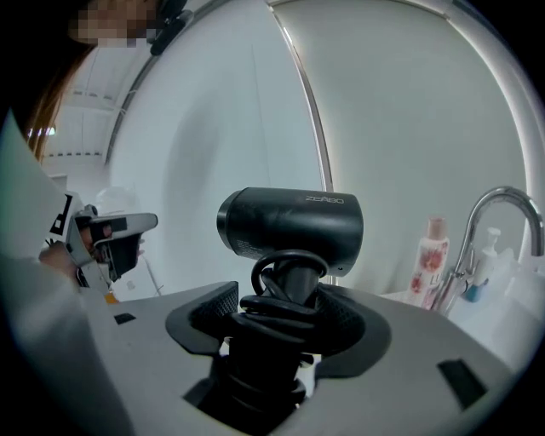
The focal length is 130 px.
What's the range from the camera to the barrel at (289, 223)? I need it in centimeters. About 10.4 centimeters
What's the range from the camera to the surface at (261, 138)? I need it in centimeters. About 26.0 centimeters
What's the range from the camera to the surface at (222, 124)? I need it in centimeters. About 27.7 centimeters
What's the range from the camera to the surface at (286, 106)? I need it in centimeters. About 22.9 centimeters
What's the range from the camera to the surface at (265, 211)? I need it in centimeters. About 10.8 centimeters
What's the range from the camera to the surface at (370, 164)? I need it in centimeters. About 29.5 centimeters
